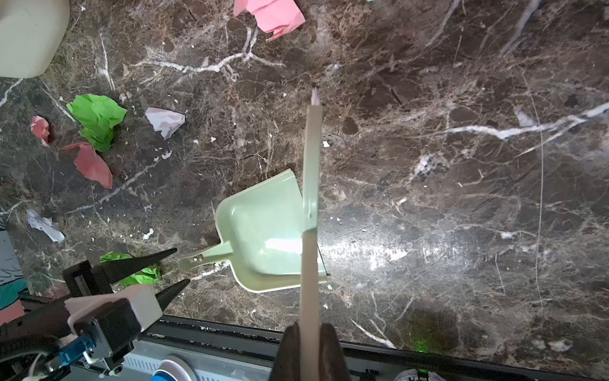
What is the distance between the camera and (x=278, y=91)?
0.28m

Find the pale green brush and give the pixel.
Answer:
(310,178)

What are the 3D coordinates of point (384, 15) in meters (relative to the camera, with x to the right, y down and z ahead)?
(0.072, -0.145, 0.225)

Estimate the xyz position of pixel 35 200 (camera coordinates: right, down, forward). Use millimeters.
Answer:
(-545, 19, 506)

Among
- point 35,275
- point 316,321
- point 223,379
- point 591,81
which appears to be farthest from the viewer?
point 35,275

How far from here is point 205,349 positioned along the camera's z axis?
1.319ft

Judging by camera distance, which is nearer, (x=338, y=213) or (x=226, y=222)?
(x=338, y=213)

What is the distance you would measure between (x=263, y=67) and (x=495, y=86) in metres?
0.22

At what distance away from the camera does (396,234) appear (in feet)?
0.84

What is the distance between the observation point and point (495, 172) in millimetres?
216

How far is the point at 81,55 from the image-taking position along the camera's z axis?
0.37 metres

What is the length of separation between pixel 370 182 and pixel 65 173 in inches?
20.97

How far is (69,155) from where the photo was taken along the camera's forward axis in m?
0.43

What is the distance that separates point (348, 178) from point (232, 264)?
0.614ft

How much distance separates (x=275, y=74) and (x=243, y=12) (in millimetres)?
70

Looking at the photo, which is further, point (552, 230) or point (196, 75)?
point (196, 75)

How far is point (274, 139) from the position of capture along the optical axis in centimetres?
28.7

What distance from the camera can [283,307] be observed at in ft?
1.08
